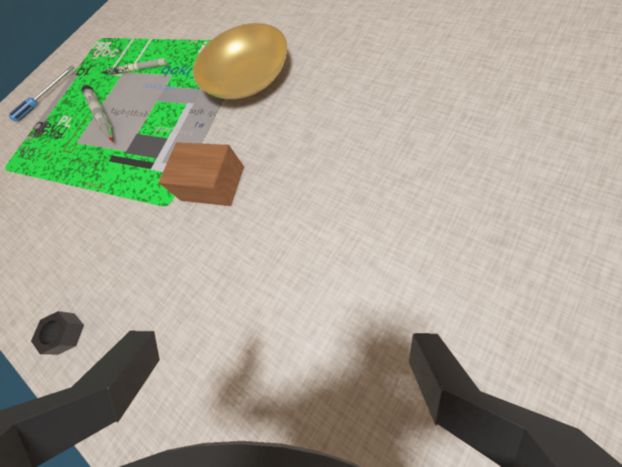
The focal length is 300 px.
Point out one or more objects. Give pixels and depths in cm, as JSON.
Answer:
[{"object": "pen", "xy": [136, 67], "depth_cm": 40.7}, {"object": "screwdriver", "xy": [34, 102], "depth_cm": 42.4}, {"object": "bowl", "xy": [241, 60], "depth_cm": 37.1}, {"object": "nut", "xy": [50, 331], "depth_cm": 27.4}, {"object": "marker", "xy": [98, 111], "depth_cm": 37.6}, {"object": "block", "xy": [202, 173], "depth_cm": 27.0}]

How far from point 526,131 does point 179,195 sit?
32.8 centimetres

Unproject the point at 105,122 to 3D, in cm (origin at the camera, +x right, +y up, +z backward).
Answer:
(-25.2, 13.7, -36.7)

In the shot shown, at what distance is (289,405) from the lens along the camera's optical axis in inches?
8.60

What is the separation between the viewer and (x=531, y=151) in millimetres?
255

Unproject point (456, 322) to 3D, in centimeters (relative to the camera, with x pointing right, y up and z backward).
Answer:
(10.6, -6.4, -21.7)

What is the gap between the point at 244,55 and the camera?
1.220 feet

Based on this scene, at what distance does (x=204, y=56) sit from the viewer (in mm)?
359

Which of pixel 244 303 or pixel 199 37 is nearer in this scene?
pixel 244 303

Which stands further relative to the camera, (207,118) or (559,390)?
(207,118)

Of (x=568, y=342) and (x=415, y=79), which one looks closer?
(x=568, y=342)

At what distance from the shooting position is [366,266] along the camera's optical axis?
0.807 ft

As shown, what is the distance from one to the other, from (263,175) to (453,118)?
19.1cm

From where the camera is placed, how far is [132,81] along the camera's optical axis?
1.335 ft

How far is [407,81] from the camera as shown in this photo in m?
0.311

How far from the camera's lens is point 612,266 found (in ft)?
0.690

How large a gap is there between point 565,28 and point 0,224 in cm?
65.2

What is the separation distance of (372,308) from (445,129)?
0.181 m
